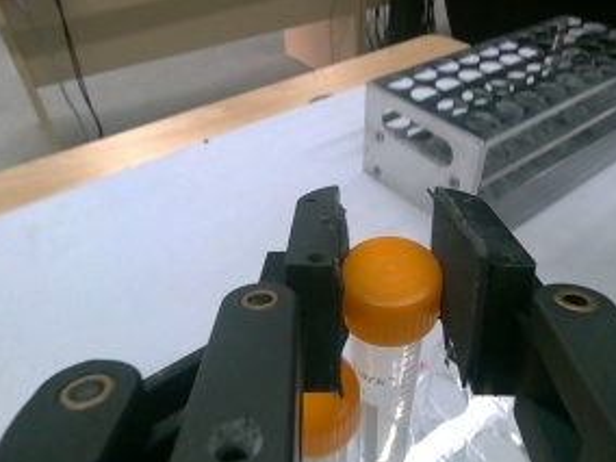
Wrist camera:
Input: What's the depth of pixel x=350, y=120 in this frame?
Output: I'd estimate 433 mm.
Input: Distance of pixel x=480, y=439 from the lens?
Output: That's 206 mm.
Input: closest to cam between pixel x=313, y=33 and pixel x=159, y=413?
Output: That's pixel x=159, y=413.
